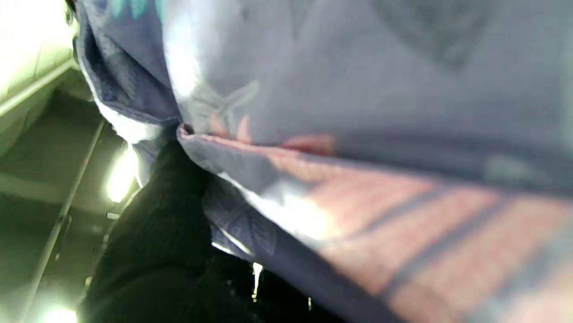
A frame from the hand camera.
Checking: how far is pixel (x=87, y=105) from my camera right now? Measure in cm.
Its depth is about 378.4 centimetres.
